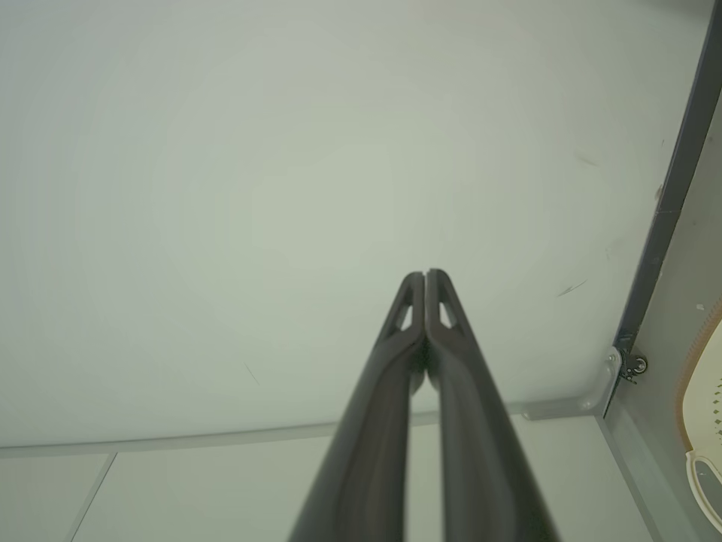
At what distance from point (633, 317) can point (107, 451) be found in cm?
125.3

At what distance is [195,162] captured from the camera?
554 mm

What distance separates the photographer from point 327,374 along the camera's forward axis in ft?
2.704

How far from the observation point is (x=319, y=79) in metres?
0.479

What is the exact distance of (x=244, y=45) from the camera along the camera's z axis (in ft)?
1.509

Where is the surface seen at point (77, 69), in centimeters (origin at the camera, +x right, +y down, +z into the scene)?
(-34.8, -24.8, 48.3)

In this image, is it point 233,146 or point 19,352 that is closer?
point 233,146

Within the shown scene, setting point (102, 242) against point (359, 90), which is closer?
point (359, 90)

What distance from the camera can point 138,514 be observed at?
0.836 m

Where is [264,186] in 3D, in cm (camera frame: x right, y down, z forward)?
(-14.1, -12.5, 57.1)

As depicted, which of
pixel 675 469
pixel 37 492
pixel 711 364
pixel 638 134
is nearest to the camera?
pixel 711 364

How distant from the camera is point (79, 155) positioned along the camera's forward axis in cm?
55.3

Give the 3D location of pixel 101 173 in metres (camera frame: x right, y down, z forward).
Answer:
(-0.368, -0.139, 0.569)

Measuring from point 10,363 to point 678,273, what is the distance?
1310 millimetres

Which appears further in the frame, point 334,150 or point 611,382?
point 611,382

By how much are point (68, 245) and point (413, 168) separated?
567 millimetres

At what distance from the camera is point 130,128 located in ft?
1.730

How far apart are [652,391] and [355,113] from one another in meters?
0.780

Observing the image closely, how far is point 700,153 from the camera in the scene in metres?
0.500

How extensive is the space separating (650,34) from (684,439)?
1.710 feet

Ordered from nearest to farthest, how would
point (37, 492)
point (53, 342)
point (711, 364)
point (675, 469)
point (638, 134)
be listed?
point (711, 364) < point (638, 134) < point (675, 469) < point (53, 342) < point (37, 492)

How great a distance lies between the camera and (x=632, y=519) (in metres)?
0.633

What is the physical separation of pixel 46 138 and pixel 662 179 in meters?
0.906
